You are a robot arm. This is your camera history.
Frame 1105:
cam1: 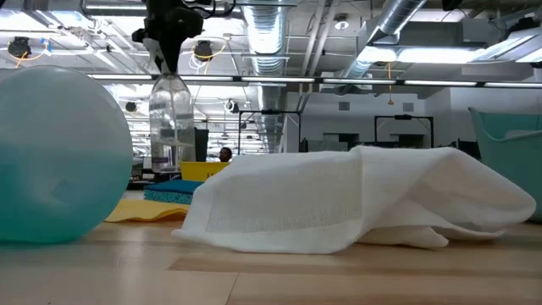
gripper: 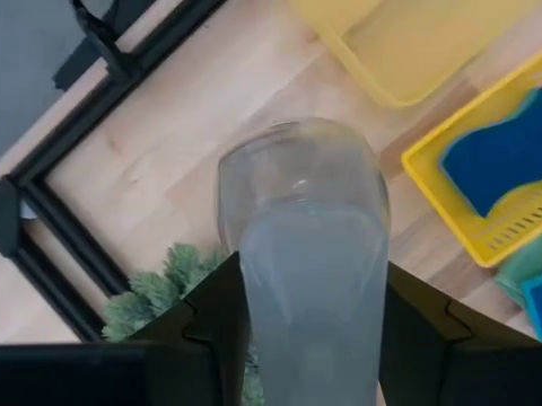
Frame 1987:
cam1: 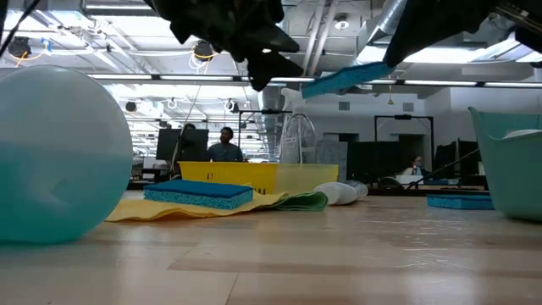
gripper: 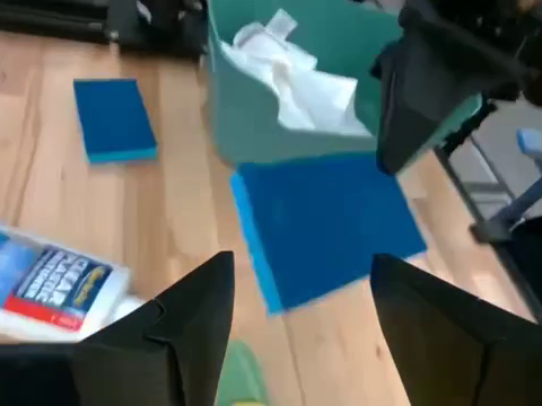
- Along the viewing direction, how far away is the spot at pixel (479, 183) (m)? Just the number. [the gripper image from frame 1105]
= 0.318
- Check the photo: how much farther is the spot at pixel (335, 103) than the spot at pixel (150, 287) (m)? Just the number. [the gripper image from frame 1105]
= 0.071
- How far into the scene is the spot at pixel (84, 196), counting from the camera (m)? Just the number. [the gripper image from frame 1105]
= 0.375
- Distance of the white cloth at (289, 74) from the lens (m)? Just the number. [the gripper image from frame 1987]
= 0.378
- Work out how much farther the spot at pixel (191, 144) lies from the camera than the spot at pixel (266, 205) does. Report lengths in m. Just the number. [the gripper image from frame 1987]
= 0.239
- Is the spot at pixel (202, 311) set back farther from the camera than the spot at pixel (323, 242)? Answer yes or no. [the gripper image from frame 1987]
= No
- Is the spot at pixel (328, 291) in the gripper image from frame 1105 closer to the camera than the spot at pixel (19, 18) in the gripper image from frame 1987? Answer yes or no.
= Yes
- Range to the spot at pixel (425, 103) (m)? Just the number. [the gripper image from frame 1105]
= 0.330
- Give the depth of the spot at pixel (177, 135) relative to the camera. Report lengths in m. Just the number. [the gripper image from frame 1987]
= 0.389
